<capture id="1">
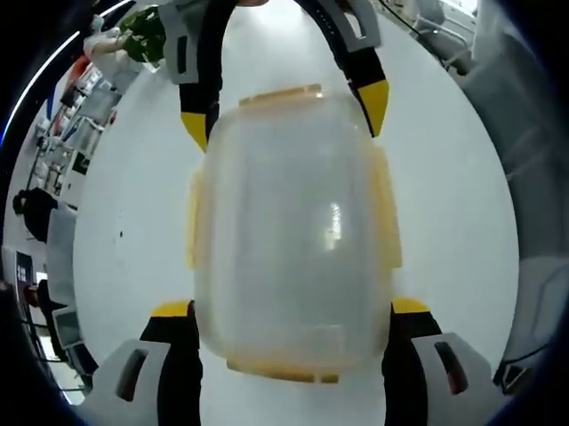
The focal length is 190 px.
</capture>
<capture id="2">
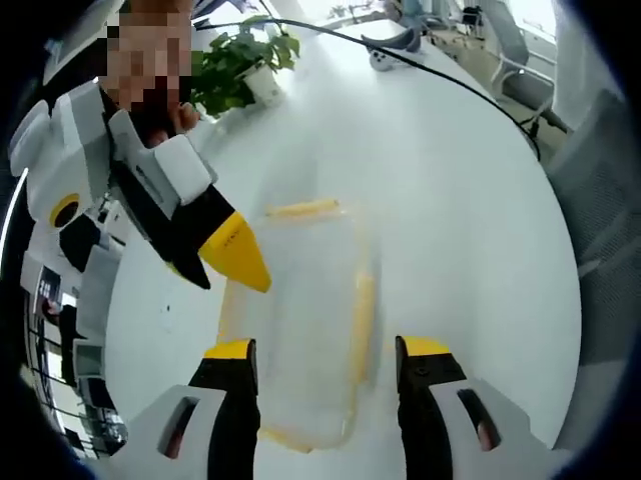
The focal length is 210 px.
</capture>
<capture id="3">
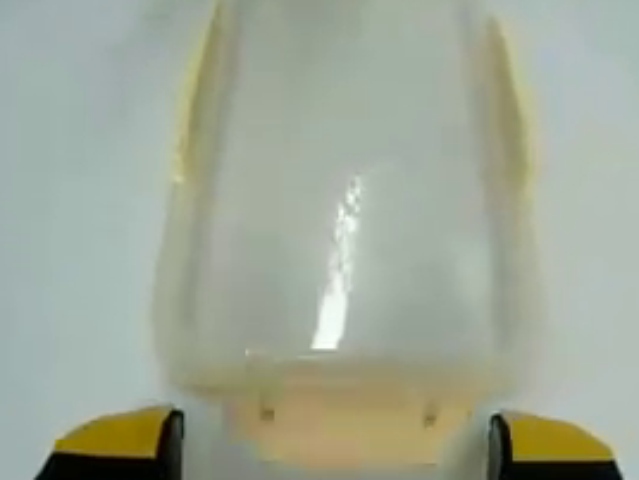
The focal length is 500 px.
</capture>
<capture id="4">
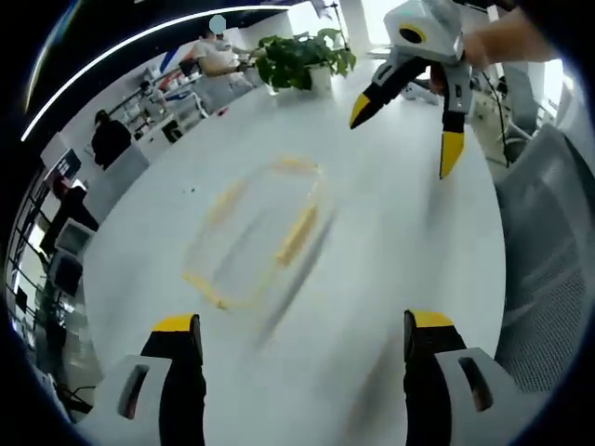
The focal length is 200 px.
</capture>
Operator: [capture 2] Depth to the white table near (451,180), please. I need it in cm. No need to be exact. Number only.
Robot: 20
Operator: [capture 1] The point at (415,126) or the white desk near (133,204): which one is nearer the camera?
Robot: point at (415,126)
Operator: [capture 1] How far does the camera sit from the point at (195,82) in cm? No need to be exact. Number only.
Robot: 9
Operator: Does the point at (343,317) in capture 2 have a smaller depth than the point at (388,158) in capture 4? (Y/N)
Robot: Y
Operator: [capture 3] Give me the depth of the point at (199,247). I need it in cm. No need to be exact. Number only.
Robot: 15
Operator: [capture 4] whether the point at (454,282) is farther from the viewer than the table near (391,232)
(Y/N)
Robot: N
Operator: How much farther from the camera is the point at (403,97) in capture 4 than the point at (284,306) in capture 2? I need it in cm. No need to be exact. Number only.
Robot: 28
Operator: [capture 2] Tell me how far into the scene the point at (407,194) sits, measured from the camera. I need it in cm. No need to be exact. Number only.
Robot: 22
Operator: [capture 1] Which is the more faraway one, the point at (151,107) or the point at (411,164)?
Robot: point at (151,107)
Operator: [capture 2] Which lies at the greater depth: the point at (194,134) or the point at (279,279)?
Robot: point at (194,134)
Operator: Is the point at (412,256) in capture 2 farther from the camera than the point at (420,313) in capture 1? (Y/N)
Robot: Y
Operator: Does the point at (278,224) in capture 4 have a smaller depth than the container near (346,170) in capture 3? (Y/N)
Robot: N
